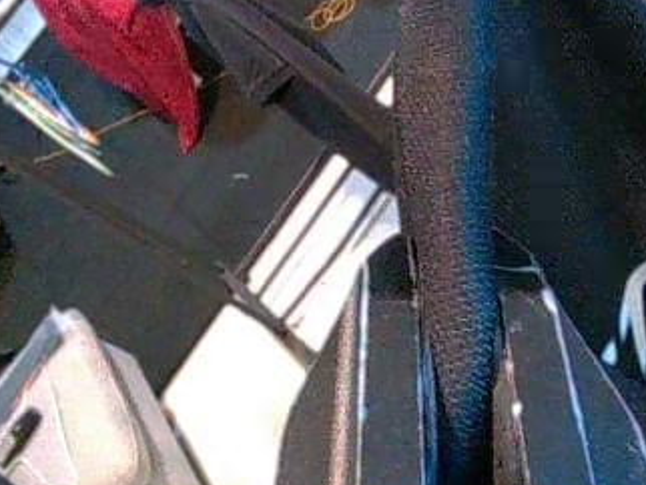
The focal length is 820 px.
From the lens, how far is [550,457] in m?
0.067

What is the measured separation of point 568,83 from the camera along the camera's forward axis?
113 millimetres

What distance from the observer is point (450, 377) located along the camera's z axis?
7.6 centimetres

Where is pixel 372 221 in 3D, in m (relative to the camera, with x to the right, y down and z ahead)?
(0.102, -0.045, 1.657)

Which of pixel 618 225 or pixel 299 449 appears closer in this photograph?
pixel 299 449

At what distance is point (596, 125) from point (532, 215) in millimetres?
17

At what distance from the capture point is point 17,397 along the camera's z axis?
151.3 cm

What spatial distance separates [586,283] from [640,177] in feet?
0.060

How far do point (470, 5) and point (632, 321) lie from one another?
65 millimetres

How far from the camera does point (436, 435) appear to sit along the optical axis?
0.071m

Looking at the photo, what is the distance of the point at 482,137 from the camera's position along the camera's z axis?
86 millimetres

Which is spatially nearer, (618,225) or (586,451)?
(586,451)

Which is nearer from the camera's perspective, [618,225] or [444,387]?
[444,387]

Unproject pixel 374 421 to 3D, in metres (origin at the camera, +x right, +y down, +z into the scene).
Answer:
(0.004, 0.015, 0.070)

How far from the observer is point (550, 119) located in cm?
11.3

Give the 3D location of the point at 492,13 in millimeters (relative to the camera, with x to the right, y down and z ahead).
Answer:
(21, -28, 97)

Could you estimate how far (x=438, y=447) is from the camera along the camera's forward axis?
0.075m

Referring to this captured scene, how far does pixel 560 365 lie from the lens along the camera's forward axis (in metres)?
0.074

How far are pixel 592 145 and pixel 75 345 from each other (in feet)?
4.836
